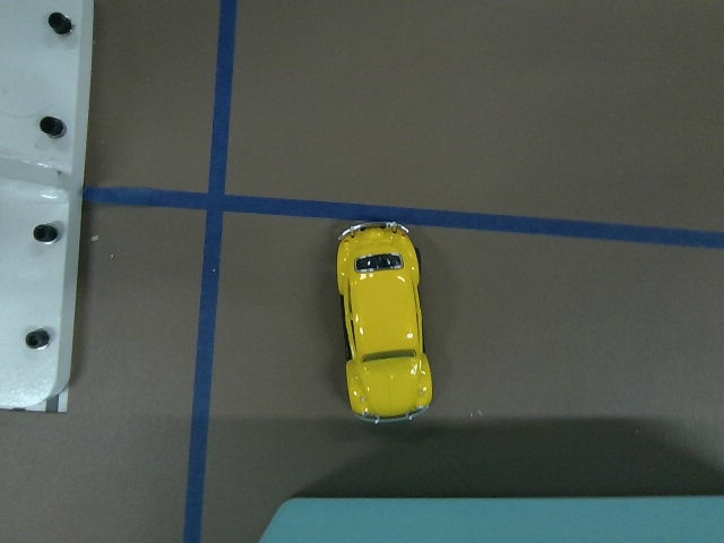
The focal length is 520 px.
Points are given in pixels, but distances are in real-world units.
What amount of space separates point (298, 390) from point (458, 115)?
0.631 feet

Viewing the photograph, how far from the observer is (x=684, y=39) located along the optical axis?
31.9 cm

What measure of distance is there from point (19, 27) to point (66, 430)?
234mm

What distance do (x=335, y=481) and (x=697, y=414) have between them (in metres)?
0.222

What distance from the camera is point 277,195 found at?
31.5 cm

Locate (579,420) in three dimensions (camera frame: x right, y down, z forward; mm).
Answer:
(131, 91, 314)

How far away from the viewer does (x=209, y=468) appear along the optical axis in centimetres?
31.0

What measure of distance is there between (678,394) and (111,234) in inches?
13.92

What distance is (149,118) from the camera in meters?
0.314

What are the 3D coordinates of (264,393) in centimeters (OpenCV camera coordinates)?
(-5.9, 7.4, 31.2)

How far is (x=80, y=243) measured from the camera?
30.9cm

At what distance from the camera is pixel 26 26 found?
295 millimetres

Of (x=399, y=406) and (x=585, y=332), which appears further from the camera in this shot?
(x=585, y=332)

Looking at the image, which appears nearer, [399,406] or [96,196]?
[399,406]

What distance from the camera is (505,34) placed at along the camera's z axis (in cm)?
31.9

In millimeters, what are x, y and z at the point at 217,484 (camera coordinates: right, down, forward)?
(-86, 128, 310)

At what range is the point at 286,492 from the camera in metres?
0.311

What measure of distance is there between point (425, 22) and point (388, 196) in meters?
0.109

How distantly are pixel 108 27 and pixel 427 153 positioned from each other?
206 mm

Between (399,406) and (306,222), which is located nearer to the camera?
(399,406)

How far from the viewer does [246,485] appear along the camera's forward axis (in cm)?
31.0
